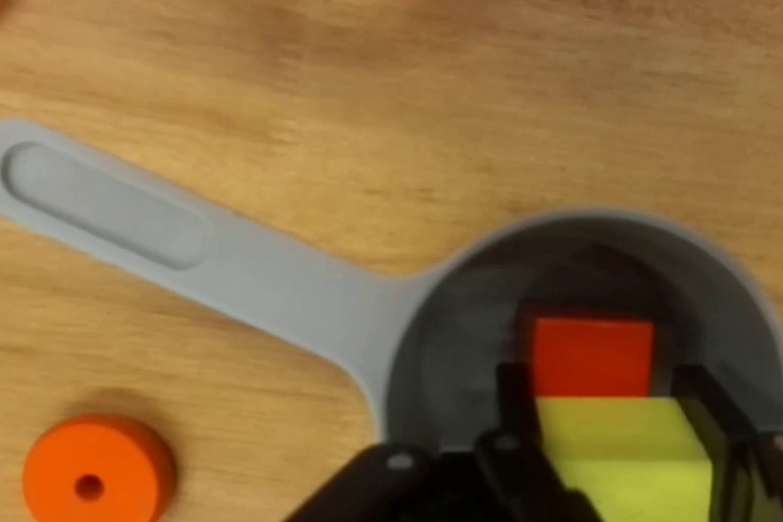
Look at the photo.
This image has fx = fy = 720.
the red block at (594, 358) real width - 19 mm
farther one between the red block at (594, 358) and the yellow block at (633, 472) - the red block
